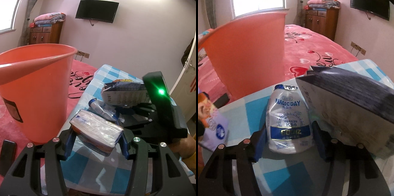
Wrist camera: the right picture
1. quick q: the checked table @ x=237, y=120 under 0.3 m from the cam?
Yes
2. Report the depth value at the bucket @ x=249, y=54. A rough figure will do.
0.13 m
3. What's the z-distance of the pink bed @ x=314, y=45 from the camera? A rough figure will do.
0.56 m
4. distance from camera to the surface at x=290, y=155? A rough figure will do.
0.10 m
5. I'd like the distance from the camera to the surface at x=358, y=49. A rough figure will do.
1.14 m
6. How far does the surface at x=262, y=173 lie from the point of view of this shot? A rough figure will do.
0.08 m
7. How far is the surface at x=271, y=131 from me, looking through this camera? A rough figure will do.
0.09 m
